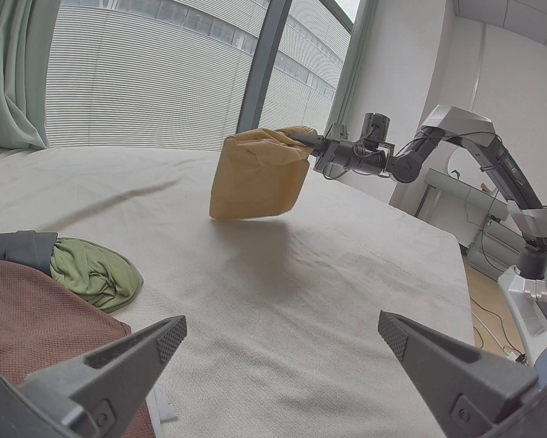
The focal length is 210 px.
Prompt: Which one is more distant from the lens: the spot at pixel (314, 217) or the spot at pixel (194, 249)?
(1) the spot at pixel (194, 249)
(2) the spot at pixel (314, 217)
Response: 2

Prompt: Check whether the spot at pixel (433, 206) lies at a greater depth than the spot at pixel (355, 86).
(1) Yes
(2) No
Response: 1

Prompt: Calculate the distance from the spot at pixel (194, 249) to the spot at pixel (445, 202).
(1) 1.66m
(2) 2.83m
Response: 2

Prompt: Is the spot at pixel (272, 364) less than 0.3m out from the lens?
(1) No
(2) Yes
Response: 2

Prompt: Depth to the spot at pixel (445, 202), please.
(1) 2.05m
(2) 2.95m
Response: 1

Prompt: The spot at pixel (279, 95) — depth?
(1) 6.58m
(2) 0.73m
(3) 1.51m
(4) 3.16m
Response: 3

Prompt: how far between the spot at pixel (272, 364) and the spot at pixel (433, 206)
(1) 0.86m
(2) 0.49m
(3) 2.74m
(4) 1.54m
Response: 3

